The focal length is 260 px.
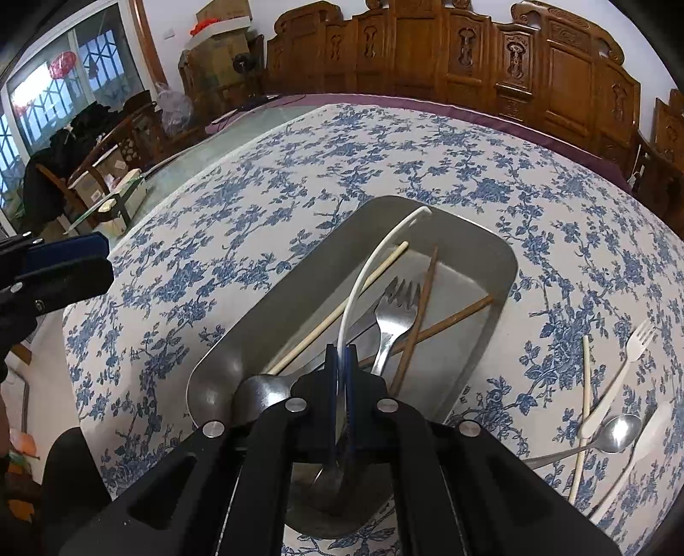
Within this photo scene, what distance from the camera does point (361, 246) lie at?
0.217 m

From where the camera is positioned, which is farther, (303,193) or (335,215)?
(303,193)

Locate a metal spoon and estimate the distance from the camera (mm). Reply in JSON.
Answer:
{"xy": [260, 389], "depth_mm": 165}

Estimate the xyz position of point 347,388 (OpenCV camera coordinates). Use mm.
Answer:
(3, 37, 92)

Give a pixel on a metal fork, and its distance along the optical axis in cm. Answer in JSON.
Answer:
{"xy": [393, 312], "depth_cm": 17.8}

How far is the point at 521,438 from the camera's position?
12.3 cm

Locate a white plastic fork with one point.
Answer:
(619, 377)

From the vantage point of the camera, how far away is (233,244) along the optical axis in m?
0.276

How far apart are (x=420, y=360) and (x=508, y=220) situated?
0.193m

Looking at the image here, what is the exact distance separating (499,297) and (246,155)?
19.15 inches

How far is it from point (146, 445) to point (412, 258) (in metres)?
0.288

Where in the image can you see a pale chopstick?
(587, 391)

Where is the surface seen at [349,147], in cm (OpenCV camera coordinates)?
(1.4, -22.8, 38.2)

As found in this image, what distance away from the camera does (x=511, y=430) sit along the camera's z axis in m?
0.128

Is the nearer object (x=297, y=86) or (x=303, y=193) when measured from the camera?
(x=303, y=193)

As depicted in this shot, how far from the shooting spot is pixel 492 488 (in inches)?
1.62

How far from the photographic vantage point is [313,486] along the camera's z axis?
0.129 m

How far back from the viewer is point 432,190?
28.6 centimetres

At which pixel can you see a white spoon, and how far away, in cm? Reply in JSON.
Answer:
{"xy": [354, 294], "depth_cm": 14.5}

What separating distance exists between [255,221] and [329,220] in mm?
92

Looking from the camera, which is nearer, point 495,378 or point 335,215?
point 495,378

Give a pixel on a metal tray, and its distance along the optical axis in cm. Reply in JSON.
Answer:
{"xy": [508, 265], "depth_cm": 15.2}

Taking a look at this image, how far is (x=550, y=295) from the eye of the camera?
0.590ft
